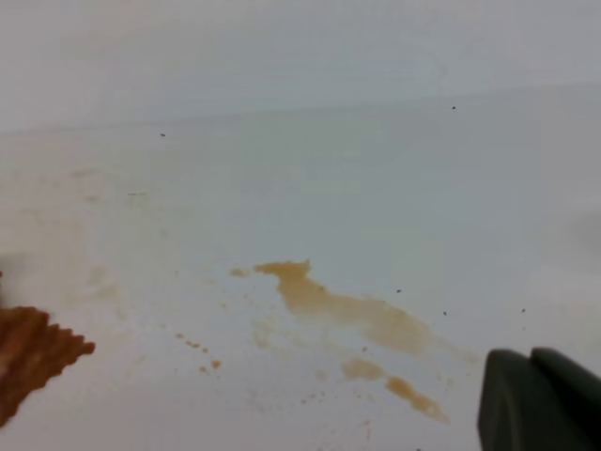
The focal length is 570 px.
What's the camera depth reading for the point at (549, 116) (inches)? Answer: 23.6
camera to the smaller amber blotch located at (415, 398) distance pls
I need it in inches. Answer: 13.0
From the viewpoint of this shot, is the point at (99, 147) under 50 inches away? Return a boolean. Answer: true
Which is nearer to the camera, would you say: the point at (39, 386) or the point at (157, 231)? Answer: point at (39, 386)
